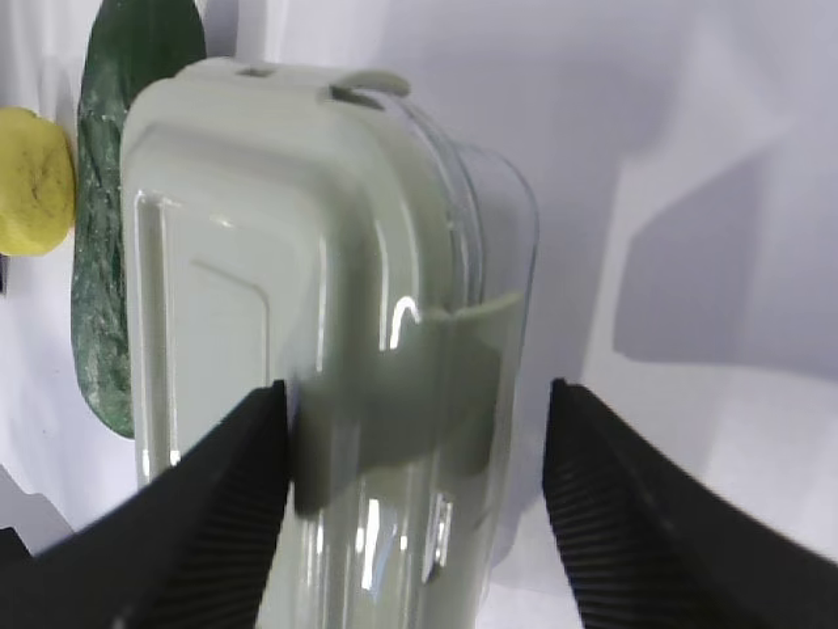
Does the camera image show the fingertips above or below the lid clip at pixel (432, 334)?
below
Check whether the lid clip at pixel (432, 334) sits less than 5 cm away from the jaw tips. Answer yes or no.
yes
